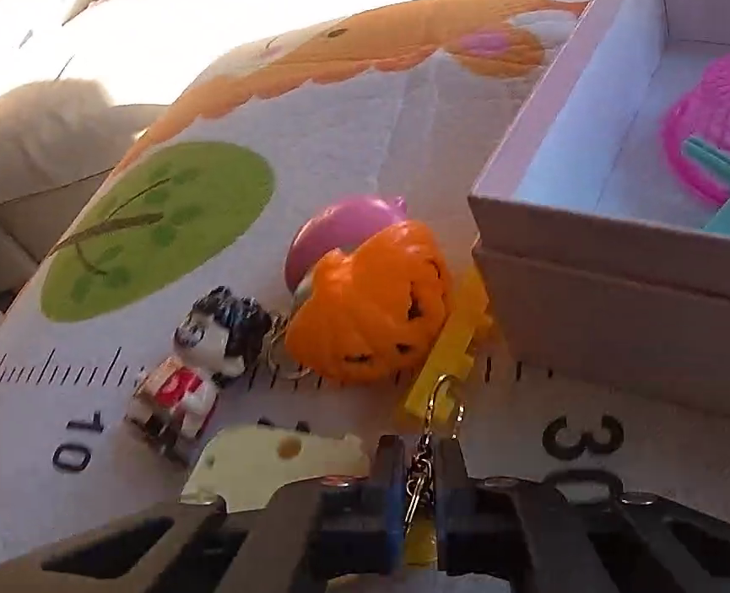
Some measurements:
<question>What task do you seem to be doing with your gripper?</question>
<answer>Picking up small toys, perhaps to box them</answer>
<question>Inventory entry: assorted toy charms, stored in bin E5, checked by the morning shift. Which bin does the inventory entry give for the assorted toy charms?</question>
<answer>The assorted toy charms are stored in bin E5.</answer>
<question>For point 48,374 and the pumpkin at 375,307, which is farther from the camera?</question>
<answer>point 48,374</answer>
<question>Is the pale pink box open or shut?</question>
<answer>Open</answer>
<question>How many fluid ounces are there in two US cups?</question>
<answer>Two US cups hold 16 US fluid ounces.</answer>
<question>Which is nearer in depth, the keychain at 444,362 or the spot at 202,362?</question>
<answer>keychain</answer>
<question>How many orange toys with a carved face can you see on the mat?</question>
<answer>One</answer>
